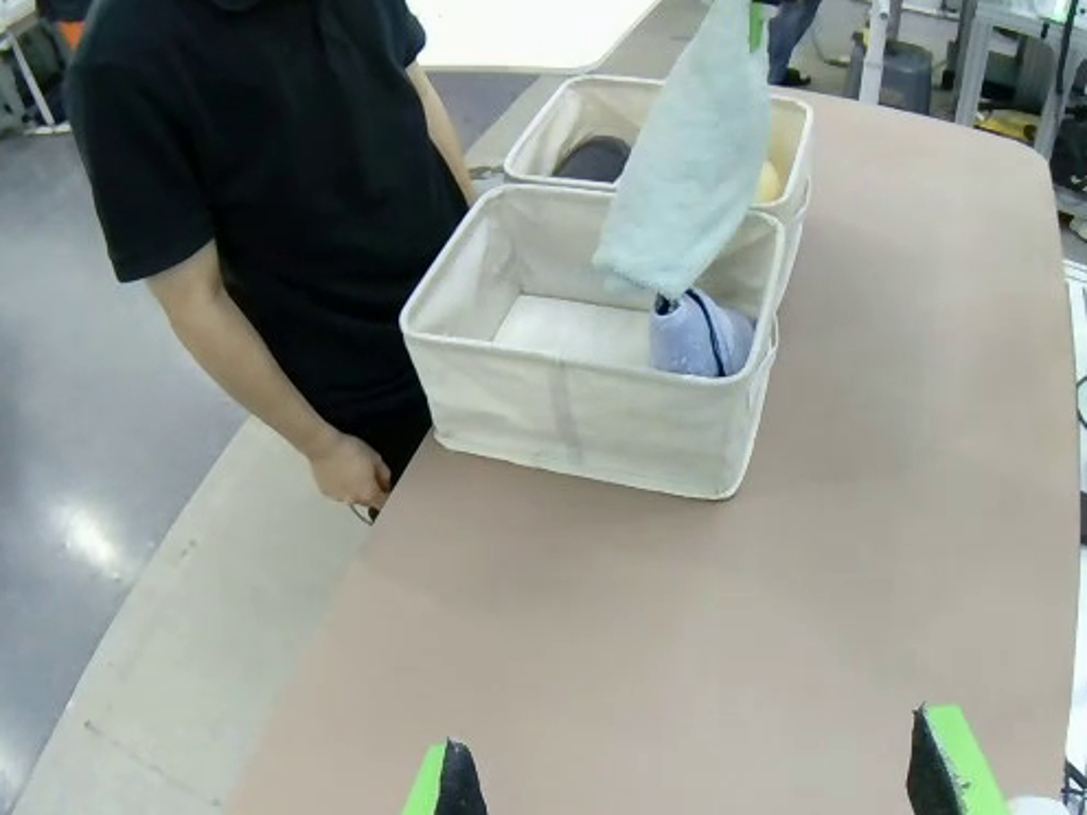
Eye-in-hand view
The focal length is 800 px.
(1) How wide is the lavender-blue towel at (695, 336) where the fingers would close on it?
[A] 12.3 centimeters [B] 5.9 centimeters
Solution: [B] 5.9 centimeters
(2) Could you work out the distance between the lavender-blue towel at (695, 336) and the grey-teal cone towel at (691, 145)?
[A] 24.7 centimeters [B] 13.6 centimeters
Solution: [B] 13.6 centimeters
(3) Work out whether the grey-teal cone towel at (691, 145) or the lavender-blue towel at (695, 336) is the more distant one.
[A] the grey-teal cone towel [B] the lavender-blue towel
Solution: [B] the lavender-blue towel
